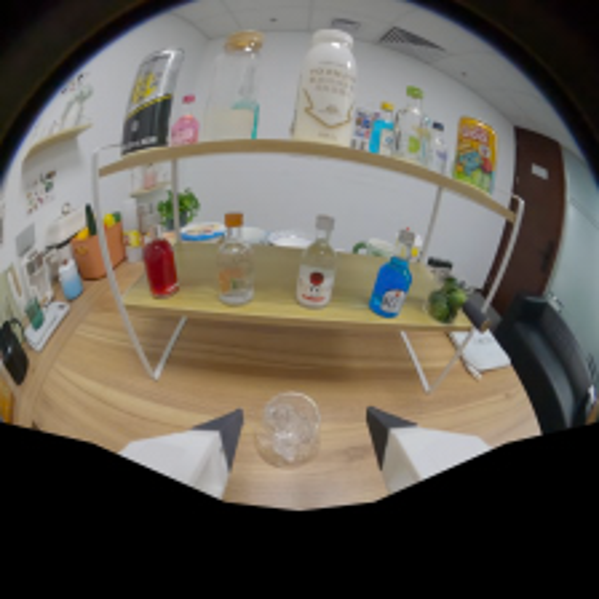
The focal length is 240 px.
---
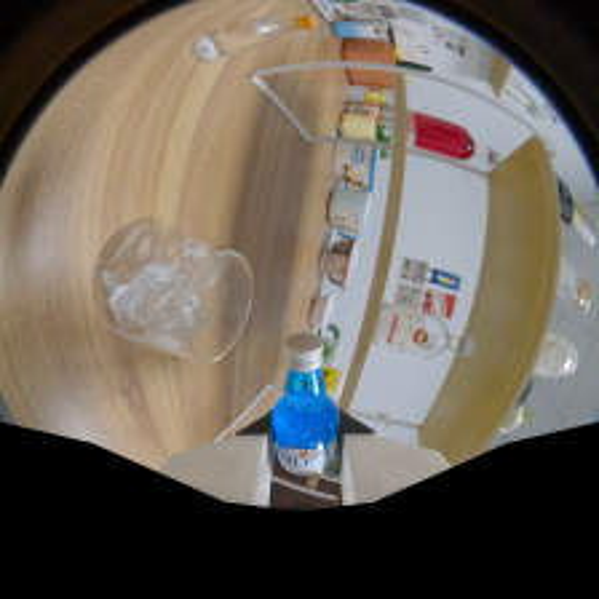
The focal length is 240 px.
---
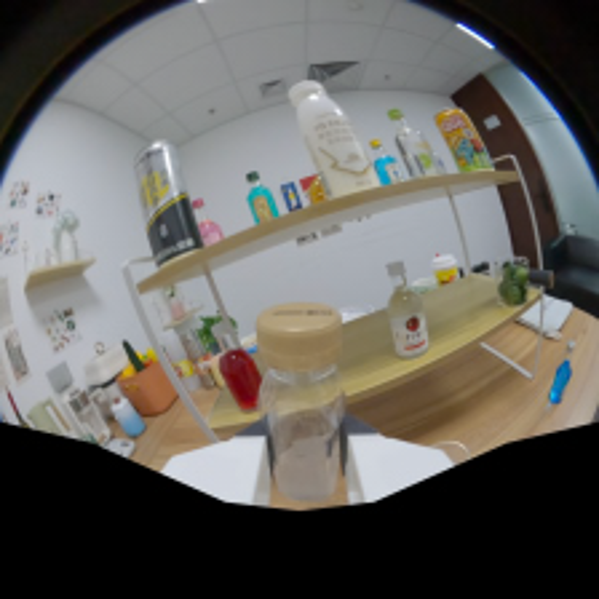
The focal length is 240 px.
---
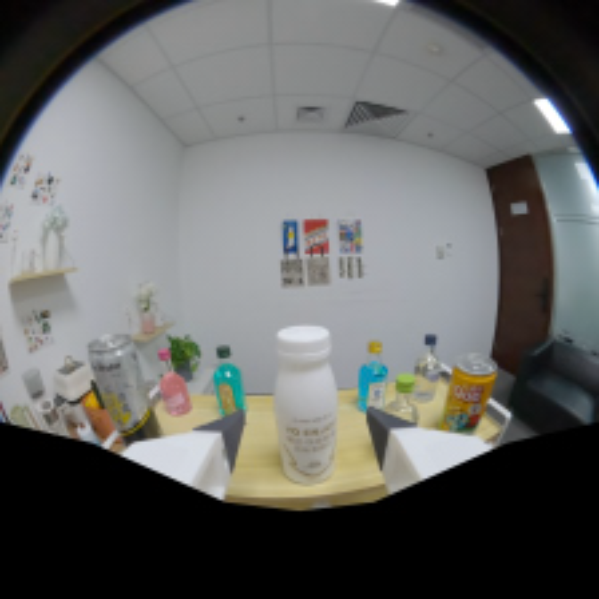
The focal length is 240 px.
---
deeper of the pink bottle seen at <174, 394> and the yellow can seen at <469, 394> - The pink bottle
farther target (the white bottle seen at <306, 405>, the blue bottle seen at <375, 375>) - The blue bottle
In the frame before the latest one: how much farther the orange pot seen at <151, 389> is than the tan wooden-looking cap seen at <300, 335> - 0.483 meters
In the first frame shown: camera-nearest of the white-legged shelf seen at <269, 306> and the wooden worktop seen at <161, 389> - The white-legged shelf
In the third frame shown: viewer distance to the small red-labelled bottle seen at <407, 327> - 0.209 meters
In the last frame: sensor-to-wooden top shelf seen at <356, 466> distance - 0.188 meters
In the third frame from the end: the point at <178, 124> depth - 0.117 meters
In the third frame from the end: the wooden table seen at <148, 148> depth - 0.106 meters
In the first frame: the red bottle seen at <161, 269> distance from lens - 0.228 meters
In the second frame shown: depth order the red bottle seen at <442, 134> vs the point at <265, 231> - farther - The point at <265, 231>
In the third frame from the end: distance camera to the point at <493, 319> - 0.218 meters
